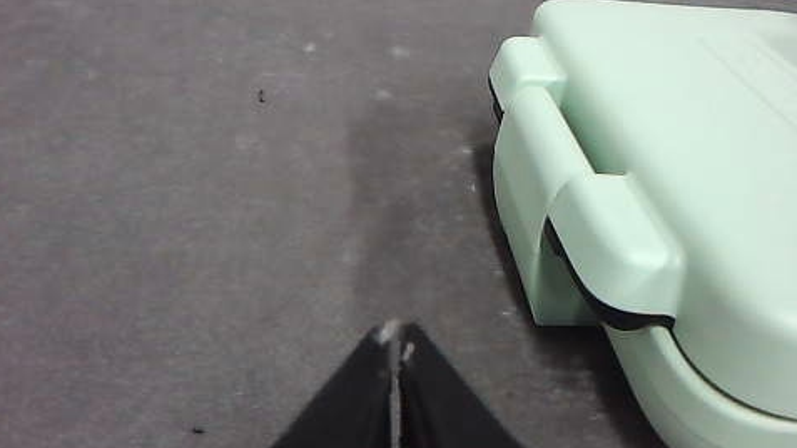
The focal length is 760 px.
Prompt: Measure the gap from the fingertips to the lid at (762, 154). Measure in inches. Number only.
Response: 7.6

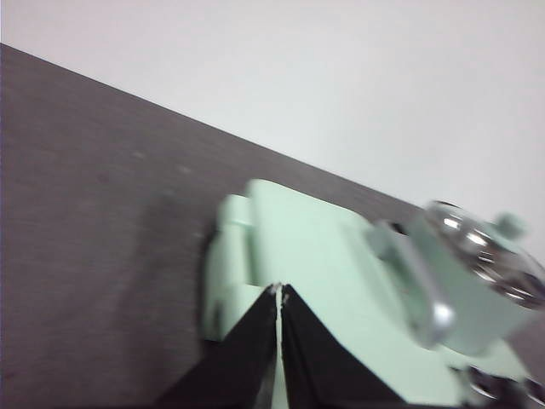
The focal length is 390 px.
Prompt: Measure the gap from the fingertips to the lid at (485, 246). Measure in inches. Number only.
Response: 14.2

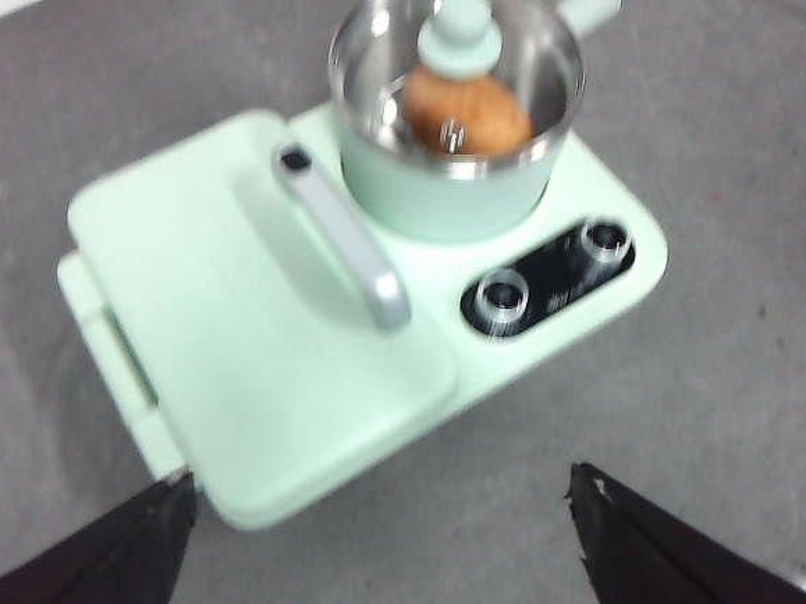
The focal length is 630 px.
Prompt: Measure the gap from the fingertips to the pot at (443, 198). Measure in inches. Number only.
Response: 11.5

